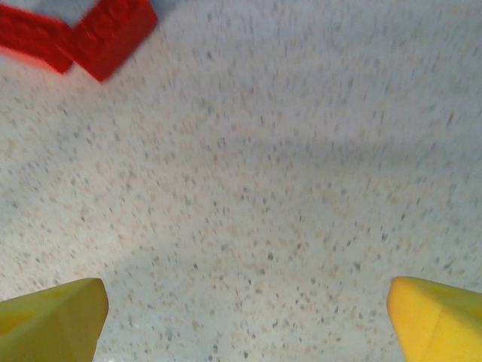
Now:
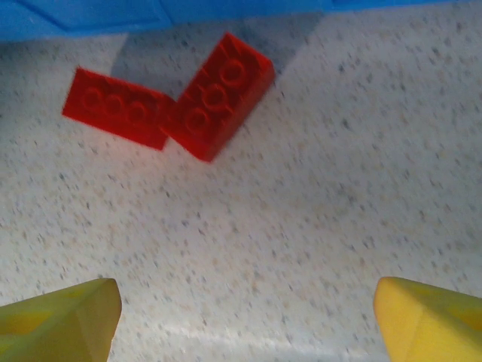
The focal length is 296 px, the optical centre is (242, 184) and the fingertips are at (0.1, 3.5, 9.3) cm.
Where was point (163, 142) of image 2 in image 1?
[66, 69]
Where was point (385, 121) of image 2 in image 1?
[238, 53]
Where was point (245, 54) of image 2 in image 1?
out of view
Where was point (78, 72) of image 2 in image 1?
out of view
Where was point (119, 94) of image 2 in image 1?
[26, 22]
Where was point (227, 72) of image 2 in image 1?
[115, 6]
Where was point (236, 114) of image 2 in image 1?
[118, 37]
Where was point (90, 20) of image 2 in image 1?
out of view
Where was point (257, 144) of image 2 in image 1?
[141, 71]
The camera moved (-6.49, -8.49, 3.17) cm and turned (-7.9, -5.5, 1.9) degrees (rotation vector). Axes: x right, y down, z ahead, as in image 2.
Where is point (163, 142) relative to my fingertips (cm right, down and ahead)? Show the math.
In image 1: (66, 69)
Lens distortion: small
With the camera's turn undone = (66, 69) rotated by (7.9, 5.5, -1.9) degrees = (89, 32)
Shift in y = 32 - 142 = -110 px
Pixels from centre = 32 - 184 = -152 px
Depth = (focal length * move down - pixels from centre * move ahead) / shift = (296 * (-8.49) - (-152) * 3.17) / (-110) = (-2513.04 - (-481.84)) / (-110) = -2031.2 / (-110) = 18.5 cm
Right of the camera = (x - centre x) * depth / focal length = (163 - 242) * 18.5 / 296 = -4.9 cm
Down from the camera = (y - centre y) * depth / focal length = (142 - 184) * 18.5 / 296 = -2.6 cm
From the fingertips = (right, down, depth) - fingertips = (-4.9, -2.6, 18.5) - (0.1, 3.5, 9.3) = (-5.0, -6.1, 9.2) cm
If I closed now, would that point be between the fingertips? no
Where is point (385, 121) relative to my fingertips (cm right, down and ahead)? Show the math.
In image 1: (238, 53)
Lens distortion: small
With the camera's turn undone = (238, 53) rotated by (7.9, 5.5, -1.9) degrees = (262, 0)
Shift in x = 262 - 385 = -123 px
Pixels from centre = 262 - 242 = 20 px
Depth = (focal length * move right - pixels from centre * move ahead) / shift = (296 * (-6.49) - 20 * 3.17) / (-123) = (-1921.04 - 63.4) / (-123) = -1984.44 / (-123) = 16.1 cm
Right of the camera = (x - centre x) * depth / focal length = (385 - 242) * 16.1 / 296 = 7.8 cm
Down from the camera = (y - centre y) * depth / focal length = (121 - 184) * 16.1 / 296 = -3.4 cm
From the fingertips = (right, down, depth) - fingertips = (7.8, -3.4, 16.1) - (0.1, 3.5, 9.3) = (7.7, -6.9, 6.8) cm
If I closed now, would that point be between the fingertips? no
